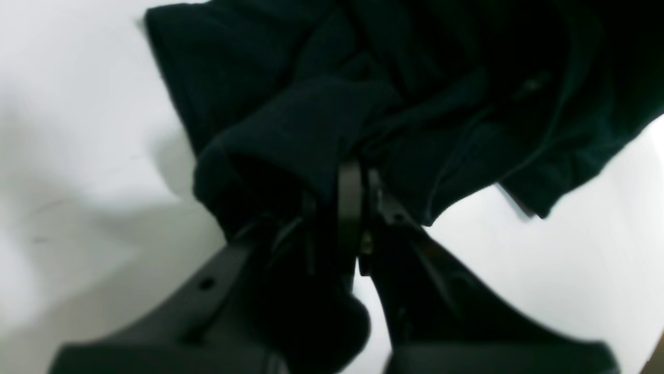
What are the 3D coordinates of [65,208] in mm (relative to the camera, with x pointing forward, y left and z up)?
(103, 101, -7)

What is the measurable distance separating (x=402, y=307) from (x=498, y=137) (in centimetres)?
11.0

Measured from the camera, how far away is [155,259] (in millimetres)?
109

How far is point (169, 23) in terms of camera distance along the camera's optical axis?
118mm

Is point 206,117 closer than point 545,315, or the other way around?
point 206,117

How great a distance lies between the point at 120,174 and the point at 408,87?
5.28 inches

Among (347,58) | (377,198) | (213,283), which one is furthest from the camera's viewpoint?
(347,58)

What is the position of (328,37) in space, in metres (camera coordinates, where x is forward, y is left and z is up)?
(0.136, 0.004, 0.074)

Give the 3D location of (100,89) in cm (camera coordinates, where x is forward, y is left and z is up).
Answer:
(11.3, 9.6, 4.1)

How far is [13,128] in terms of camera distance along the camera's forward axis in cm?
10.2

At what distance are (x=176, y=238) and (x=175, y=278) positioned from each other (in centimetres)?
1.5

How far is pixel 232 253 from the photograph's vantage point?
75 millimetres

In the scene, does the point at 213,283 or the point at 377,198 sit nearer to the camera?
the point at 213,283

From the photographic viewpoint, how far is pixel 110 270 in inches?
4.09

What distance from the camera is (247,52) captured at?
124mm

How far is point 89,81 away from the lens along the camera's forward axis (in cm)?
11.3

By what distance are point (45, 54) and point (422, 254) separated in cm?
15.9

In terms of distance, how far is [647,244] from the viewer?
0.211m

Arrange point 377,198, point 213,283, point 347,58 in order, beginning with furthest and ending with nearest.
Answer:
point 347,58
point 377,198
point 213,283

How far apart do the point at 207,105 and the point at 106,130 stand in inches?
1.59

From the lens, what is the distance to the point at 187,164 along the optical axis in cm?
11.8

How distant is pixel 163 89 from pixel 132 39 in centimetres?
2.7
